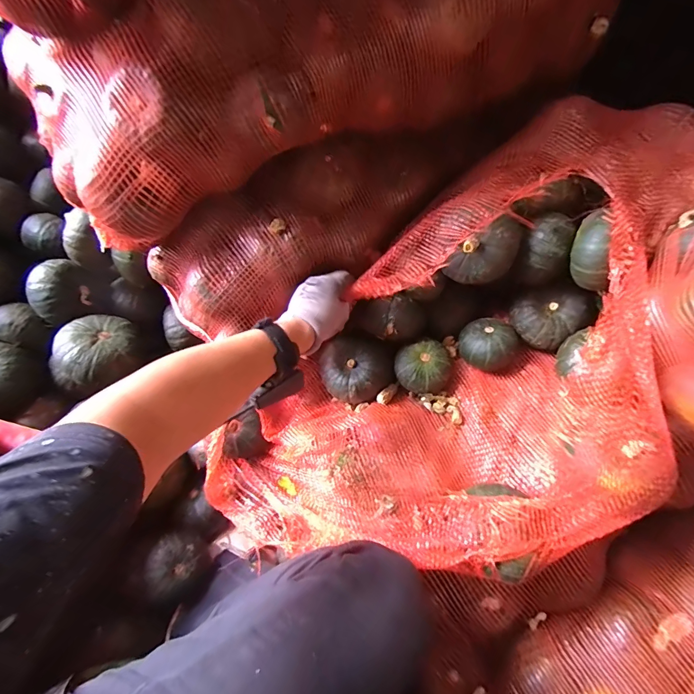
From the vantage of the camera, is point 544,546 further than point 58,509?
Yes

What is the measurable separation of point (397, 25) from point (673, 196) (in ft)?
1.247

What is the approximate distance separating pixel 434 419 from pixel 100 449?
41.0 centimetres

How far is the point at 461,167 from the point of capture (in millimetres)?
538

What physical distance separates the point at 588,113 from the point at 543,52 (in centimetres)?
9.6

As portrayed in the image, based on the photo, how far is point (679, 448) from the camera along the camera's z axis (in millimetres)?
469

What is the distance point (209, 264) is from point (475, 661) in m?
0.623

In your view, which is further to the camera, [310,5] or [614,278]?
[614,278]

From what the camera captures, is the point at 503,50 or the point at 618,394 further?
the point at 503,50

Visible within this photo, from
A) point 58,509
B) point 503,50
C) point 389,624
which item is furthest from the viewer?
point 503,50

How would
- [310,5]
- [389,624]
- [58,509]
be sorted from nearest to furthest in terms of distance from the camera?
[58,509] < [389,624] < [310,5]

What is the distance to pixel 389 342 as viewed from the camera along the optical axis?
0.567 metres

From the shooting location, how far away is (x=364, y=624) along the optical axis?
331 millimetres

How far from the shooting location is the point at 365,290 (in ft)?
1.621

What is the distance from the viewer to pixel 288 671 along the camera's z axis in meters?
0.318

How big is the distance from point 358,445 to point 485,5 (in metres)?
0.544

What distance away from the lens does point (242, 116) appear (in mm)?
392

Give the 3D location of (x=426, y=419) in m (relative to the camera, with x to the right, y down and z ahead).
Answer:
(0.113, 0.103, 0.530)

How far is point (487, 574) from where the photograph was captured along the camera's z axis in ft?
1.304

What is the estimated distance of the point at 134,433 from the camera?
0.278 m

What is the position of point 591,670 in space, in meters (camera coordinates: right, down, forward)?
(0.283, 0.375, 0.431)

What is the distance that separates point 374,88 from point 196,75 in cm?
20.1

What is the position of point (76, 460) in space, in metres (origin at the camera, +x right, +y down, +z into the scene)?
(-0.166, 0.069, 0.228)
